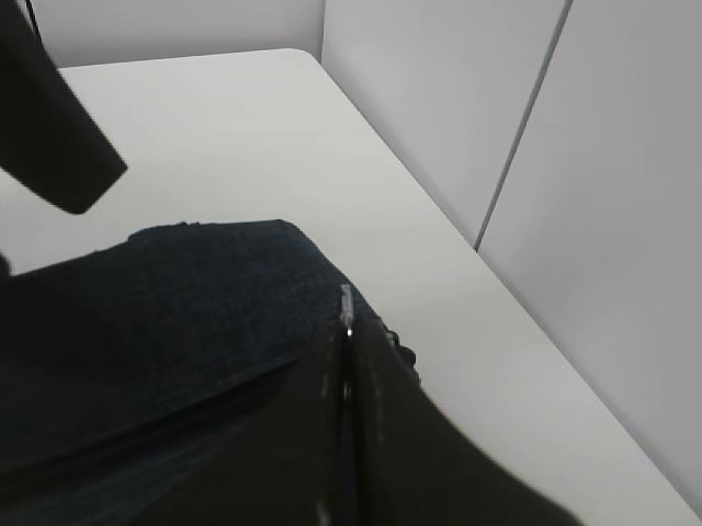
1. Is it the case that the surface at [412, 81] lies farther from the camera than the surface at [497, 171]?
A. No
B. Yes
B
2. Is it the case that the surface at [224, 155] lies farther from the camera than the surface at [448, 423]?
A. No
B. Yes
B
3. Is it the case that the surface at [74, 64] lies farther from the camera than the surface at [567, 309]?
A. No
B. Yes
B
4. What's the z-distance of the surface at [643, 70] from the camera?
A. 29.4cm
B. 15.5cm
A
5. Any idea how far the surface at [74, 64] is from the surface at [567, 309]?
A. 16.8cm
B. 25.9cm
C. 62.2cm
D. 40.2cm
C
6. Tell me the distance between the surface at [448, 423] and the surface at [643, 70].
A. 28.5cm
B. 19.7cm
A
